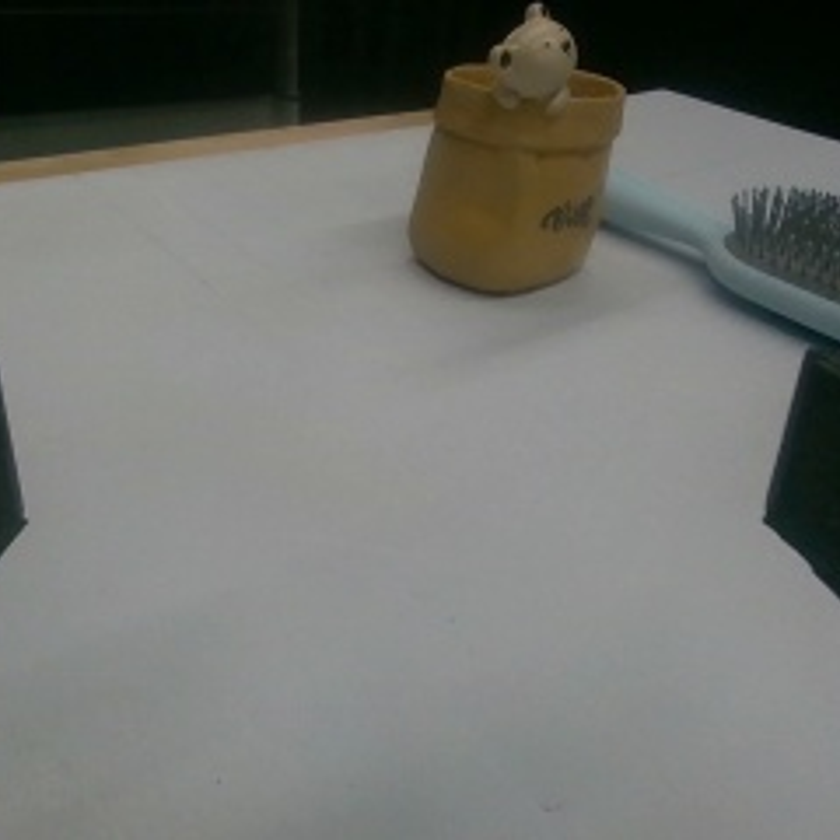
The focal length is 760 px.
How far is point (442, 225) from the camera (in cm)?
30.9
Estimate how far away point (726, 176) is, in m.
0.475
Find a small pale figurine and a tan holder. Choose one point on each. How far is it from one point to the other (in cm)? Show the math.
Small pale figurine: pixel (533, 61), depth: about 26.0 cm
Tan holder: pixel (502, 218), depth: about 29.6 cm
Difference across the image: about 4.5 cm
Depth difference = 29.6 - 26.0 = 3.6 cm
Total distance = sqrt(difference across the image^2 + depth difference^2) = sqrt(4.5^2 + 3.6^2) = 5.8 cm
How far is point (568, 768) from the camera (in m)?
0.148
